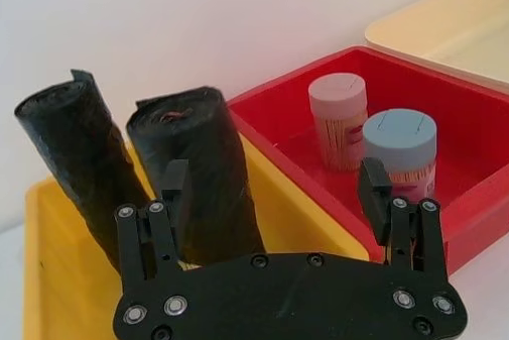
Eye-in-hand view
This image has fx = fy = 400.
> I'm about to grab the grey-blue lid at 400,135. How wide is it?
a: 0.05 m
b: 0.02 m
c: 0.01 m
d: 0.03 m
a
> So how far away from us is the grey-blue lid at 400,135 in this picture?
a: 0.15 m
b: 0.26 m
b
